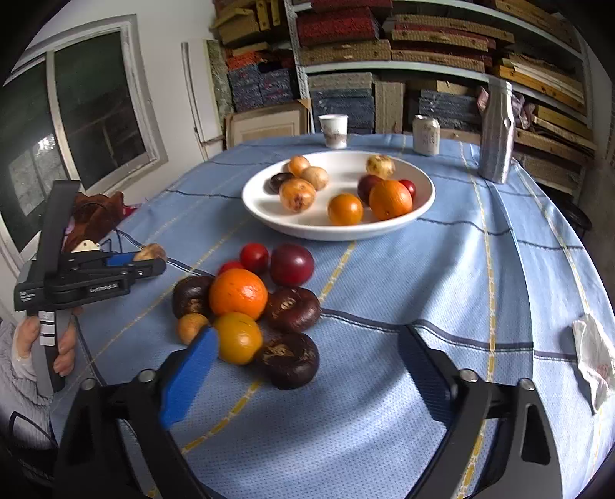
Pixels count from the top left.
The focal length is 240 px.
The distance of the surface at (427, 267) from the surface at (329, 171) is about 9.9 inches.
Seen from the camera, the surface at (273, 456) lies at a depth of 3.9 inches.
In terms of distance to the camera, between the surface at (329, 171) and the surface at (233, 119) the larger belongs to the surface at (233, 119).
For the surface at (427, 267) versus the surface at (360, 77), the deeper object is the surface at (360, 77).
